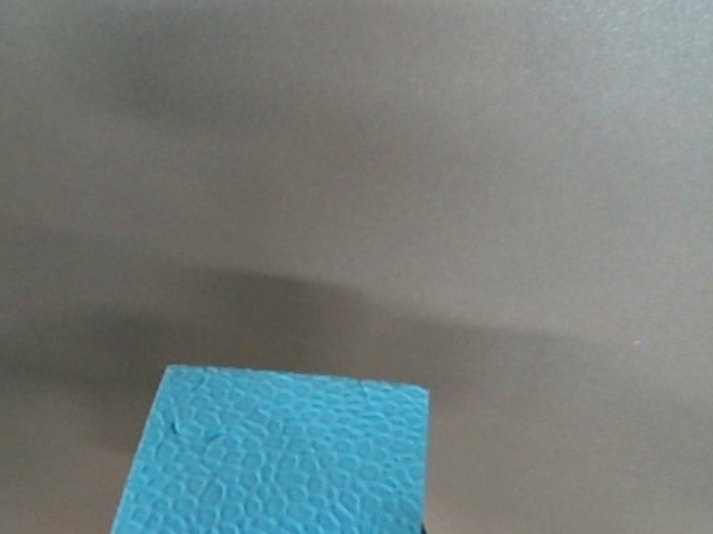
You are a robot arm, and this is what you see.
[request] depth of the surface at 670,367
I need it in inches.
[reply] 8.7
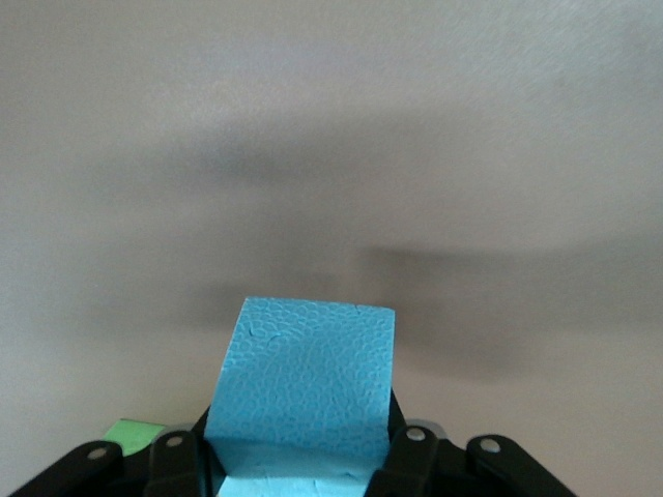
[request] depth of the surface at 423,392
I need it in inches.
[reply] 9.5
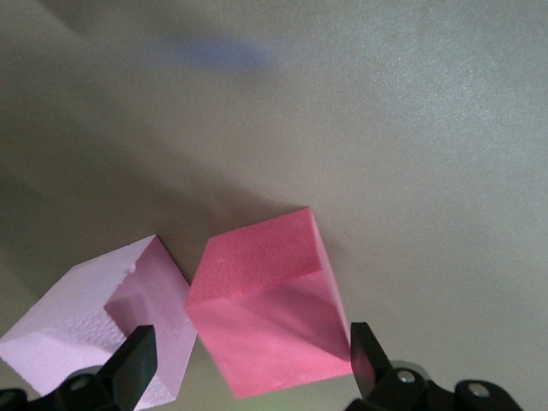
[request] depth of the surface at 173,78
I need it in inches.
[reply] 6.2
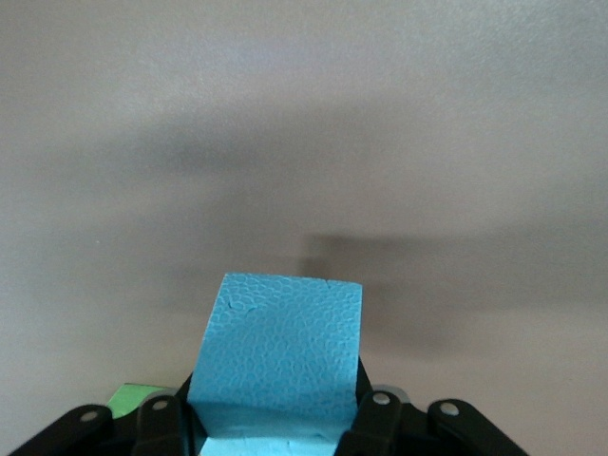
[request] depth of the surface at 286,81
I need it in inches.
[reply] 6.8
